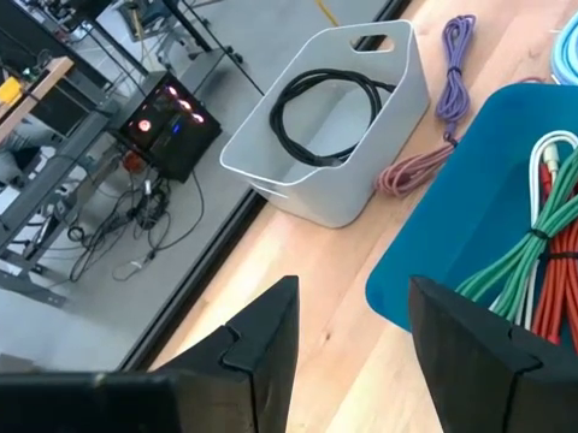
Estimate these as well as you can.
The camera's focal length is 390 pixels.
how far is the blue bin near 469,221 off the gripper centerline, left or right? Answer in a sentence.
The off-center distance of the blue bin near 469,221 from the gripper centerline is 10.3 cm right.
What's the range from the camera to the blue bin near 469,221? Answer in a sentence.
The distance between the lens and the blue bin near 469,221 is 28.8 cm.
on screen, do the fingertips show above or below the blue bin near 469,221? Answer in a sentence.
The fingertips appear below the blue bin near 469,221 in the photo.
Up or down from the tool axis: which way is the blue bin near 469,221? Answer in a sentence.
For pointing at the blue bin near 469,221, the required vertical shift in the end effector's frame is down.
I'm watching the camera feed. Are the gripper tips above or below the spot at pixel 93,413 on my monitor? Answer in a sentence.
The gripper tips appear above the spot at pixel 93,413 in the 2D image.
